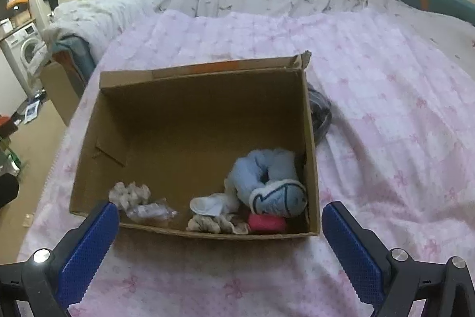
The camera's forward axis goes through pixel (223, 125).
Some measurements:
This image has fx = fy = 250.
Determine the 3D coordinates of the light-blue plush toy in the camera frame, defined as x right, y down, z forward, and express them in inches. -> [2.5, 2.5, 9.6]
